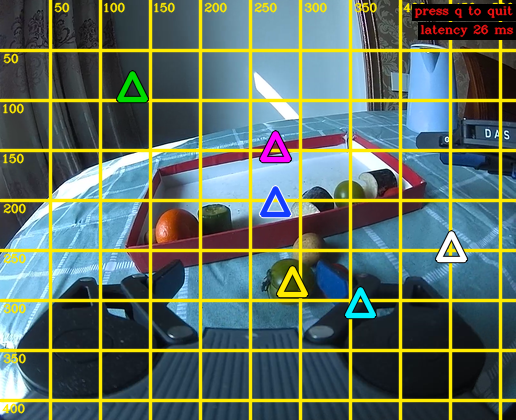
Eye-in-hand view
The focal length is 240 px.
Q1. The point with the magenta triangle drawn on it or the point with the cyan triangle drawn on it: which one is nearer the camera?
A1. point with the cyan triangle drawn on it

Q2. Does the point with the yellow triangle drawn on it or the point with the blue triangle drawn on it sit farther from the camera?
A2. point with the blue triangle drawn on it

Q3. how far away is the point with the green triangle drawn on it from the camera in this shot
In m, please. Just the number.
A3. 1.050

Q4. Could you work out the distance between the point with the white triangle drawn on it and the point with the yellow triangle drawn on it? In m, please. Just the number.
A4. 0.163

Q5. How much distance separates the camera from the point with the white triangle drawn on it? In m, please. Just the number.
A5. 0.164

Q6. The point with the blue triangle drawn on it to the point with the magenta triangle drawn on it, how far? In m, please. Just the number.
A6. 0.115

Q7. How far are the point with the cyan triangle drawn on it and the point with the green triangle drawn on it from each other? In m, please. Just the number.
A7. 1.354

